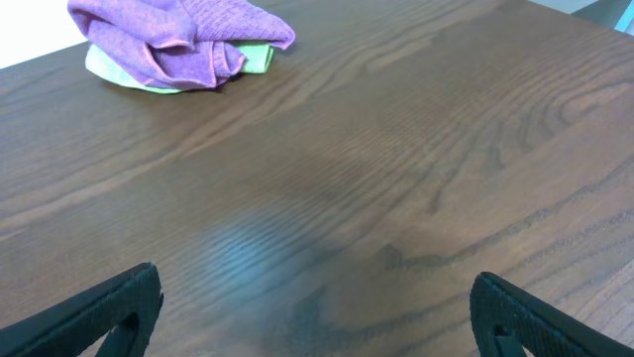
Which way should a virtual pan shift the view, right or left, so that the green cloth at (102, 65) drifts toward the edge?
Options: left | right
Answer:
right
Which direction, left or right, would a camera pan that heads away from the purple cloth at (161, 36)?
Options: right | left
Answer:
right
